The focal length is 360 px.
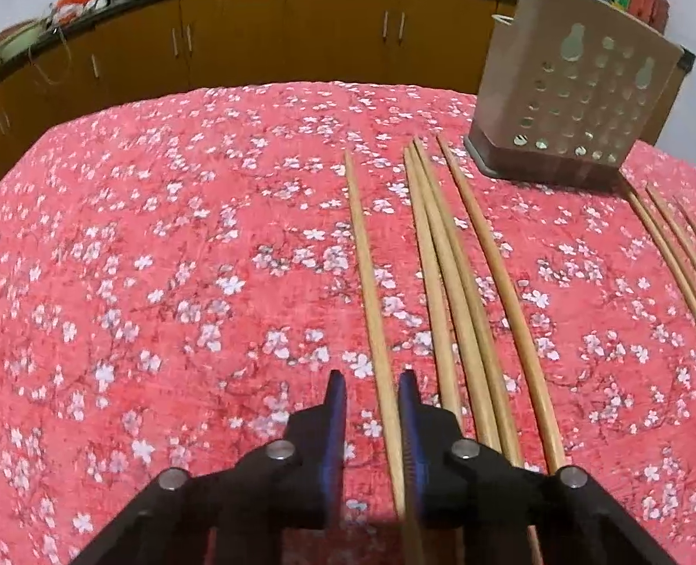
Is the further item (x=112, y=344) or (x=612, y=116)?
(x=612, y=116)

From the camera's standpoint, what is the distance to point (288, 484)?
0.066 metres

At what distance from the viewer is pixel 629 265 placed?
174mm

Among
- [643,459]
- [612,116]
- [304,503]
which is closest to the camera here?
[304,503]

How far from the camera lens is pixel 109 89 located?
103.7 centimetres

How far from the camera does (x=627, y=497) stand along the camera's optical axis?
0.091 metres

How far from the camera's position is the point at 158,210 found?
19.0 centimetres

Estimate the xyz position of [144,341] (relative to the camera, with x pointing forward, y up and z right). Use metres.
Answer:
(0.136, -0.025, -0.089)

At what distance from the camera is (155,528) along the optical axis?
4.9cm

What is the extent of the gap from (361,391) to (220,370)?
0.055m

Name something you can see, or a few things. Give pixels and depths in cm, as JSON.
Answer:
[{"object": "red floral tablecloth", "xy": [142, 265], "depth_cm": 16.3}, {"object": "perforated beige utensil holder", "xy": [577, 91], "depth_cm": 16.5}]

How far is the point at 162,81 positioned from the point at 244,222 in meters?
1.336

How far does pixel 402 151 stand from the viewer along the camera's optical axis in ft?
0.767

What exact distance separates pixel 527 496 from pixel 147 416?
0.424ft

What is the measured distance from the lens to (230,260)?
0.543 feet

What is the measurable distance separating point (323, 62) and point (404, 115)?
1.082 m

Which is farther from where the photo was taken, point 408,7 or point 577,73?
point 408,7

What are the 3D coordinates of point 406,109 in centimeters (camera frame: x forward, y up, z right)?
(28.0, 15.0, 4.8)
